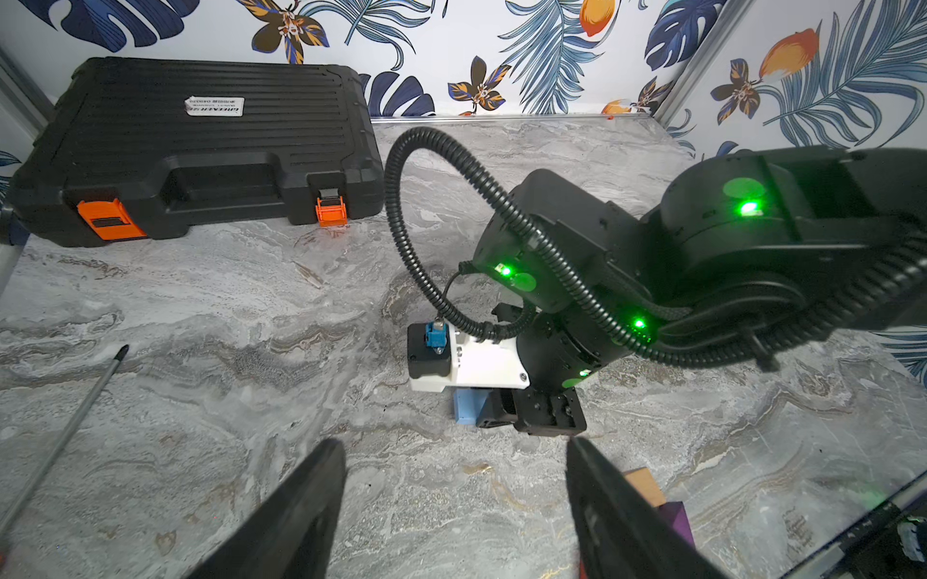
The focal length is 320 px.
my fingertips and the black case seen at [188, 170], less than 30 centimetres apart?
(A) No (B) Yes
A

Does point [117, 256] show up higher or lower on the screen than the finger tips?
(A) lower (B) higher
B

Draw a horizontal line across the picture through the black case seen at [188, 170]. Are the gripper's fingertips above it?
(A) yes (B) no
B

